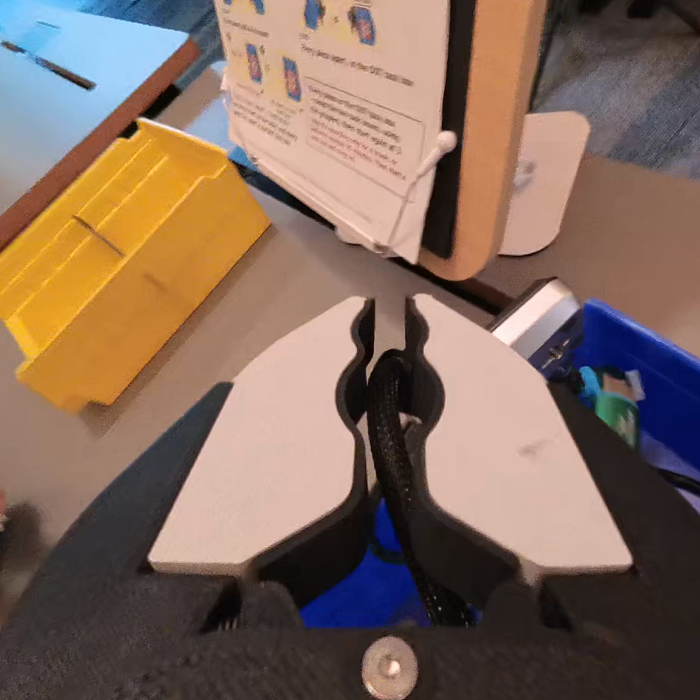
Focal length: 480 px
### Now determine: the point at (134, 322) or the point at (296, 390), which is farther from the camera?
the point at (134, 322)

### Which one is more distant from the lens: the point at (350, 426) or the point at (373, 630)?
the point at (350, 426)

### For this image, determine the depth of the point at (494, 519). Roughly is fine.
69 mm

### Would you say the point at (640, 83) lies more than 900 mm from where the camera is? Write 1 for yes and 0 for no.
1

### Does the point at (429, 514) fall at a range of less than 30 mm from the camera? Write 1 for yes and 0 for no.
0

